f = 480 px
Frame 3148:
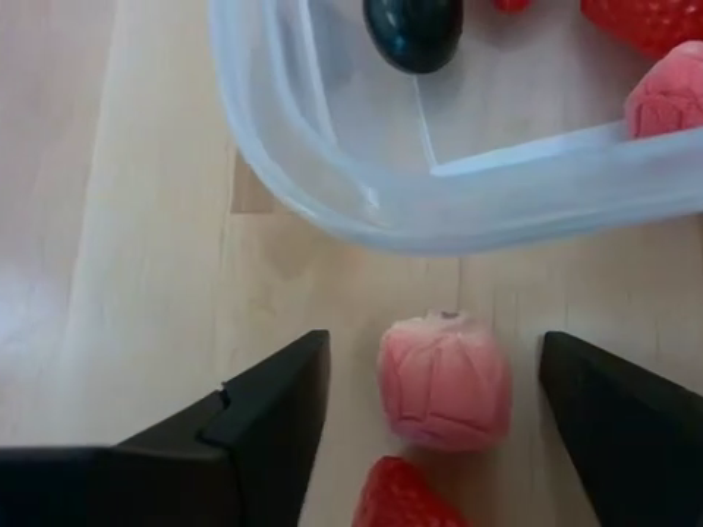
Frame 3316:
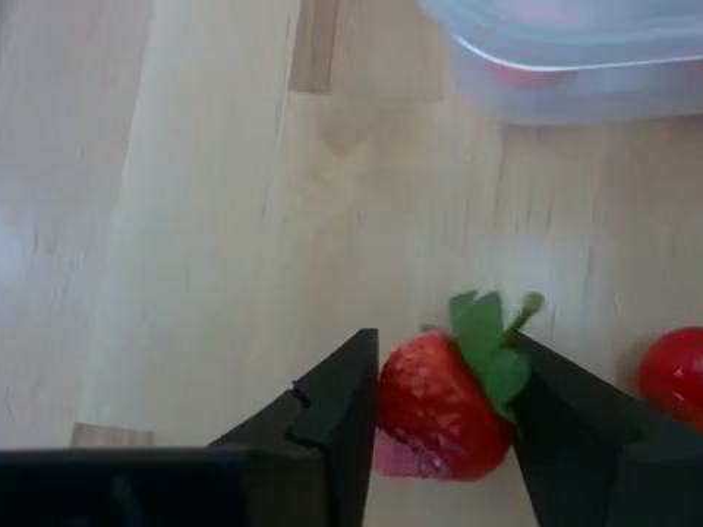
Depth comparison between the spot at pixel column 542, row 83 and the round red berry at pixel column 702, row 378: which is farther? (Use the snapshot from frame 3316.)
the spot at pixel column 542, row 83
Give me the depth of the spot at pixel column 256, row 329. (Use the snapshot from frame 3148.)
0.122 metres
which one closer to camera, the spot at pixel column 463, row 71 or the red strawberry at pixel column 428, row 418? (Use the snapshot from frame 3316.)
the red strawberry at pixel column 428, row 418
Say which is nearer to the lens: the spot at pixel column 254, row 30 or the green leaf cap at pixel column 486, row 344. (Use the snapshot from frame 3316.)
the green leaf cap at pixel column 486, row 344
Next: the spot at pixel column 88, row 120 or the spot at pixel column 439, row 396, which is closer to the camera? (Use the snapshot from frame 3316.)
the spot at pixel column 439, row 396
